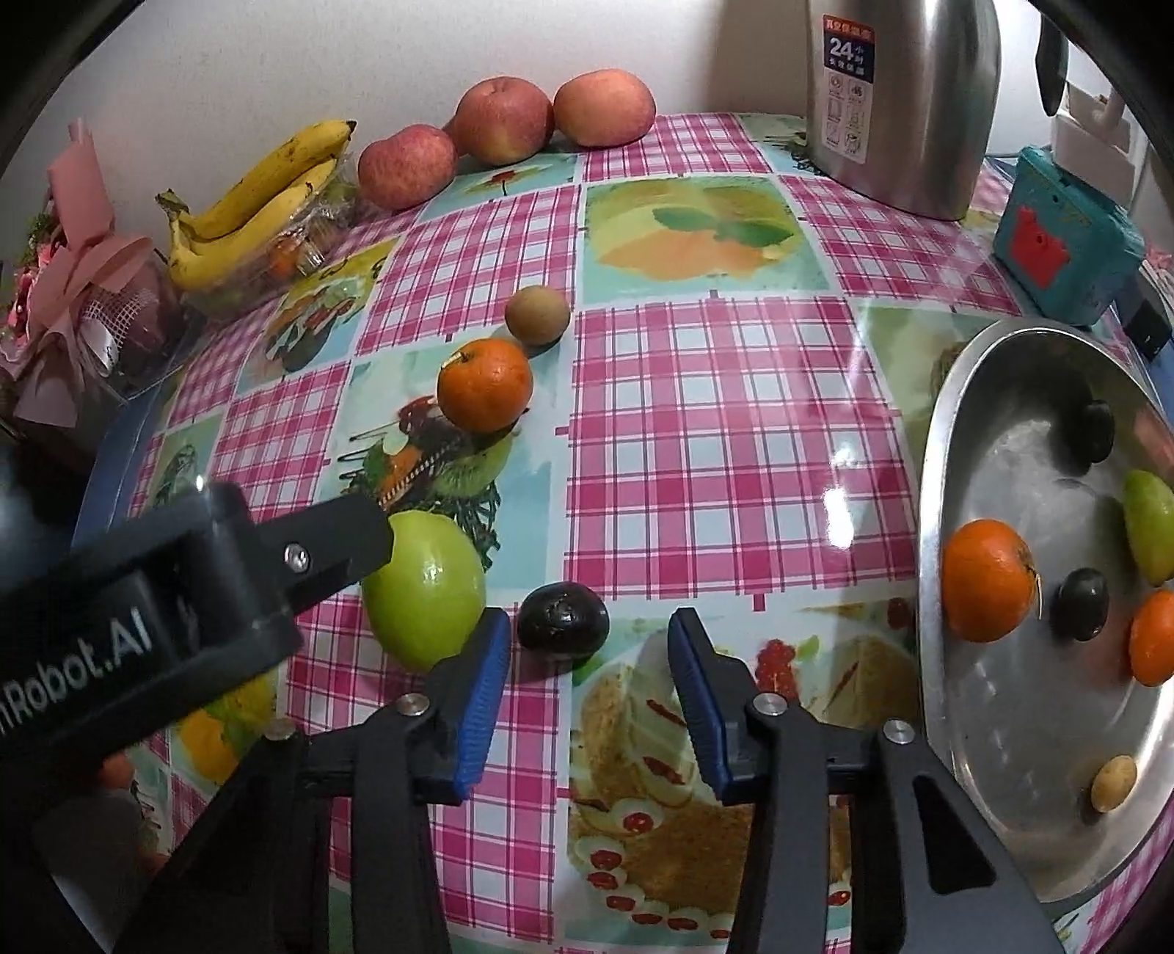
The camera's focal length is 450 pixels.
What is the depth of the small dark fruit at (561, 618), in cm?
12.4
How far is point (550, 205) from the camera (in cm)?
22.4
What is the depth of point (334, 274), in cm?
25.9
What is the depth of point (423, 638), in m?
0.115
